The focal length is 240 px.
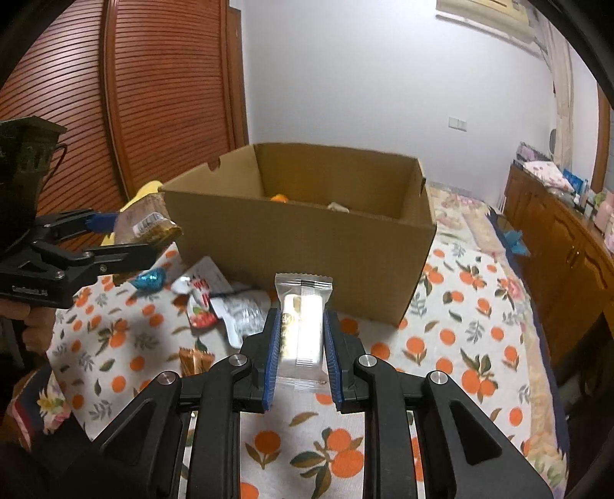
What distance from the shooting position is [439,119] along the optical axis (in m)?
1.46

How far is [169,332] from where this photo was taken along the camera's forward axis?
0.743 ft

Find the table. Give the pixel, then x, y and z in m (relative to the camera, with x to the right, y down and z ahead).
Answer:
(461, 346), at (0.172, 0.098, 0.197)

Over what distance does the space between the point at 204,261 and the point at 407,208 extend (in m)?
0.29

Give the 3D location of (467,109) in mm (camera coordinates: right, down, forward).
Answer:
(1353, -1178, 1287)

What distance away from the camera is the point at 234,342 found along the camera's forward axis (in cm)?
20.1

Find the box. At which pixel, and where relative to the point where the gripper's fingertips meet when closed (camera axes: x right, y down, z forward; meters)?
(307, 246), offset (0.005, -0.044, 0.079)

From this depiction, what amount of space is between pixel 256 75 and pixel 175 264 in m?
2.24

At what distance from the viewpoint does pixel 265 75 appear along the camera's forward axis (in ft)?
5.66

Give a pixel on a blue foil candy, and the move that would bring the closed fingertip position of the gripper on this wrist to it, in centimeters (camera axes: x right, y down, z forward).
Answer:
(150,280), offset (-20.0, -0.2, 13.7)

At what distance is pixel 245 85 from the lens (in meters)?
1.84

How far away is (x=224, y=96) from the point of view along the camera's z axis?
40.55 inches

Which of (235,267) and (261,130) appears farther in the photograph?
(261,130)

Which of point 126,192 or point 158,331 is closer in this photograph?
point 158,331

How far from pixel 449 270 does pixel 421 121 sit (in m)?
1.84

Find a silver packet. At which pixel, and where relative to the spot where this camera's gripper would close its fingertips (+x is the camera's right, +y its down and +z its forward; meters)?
(240,311), offset (-0.062, 0.021, 0.100)

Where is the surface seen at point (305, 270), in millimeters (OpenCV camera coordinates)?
(4, 16, 230)

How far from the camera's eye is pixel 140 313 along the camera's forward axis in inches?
9.70

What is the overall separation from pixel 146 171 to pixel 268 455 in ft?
3.25

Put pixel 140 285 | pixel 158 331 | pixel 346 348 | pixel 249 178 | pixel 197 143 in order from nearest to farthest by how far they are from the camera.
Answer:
pixel 346 348, pixel 158 331, pixel 140 285, pixel 249 178, pixel 197 143

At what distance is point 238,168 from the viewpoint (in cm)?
38.7

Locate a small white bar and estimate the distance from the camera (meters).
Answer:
(301, 326), 0.113 meters
